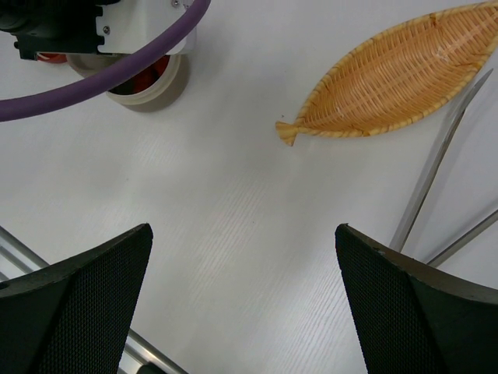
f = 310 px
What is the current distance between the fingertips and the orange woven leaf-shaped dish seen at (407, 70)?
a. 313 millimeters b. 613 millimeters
a

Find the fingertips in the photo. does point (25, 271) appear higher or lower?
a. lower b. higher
a

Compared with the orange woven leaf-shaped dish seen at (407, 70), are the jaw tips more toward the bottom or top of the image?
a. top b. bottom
b

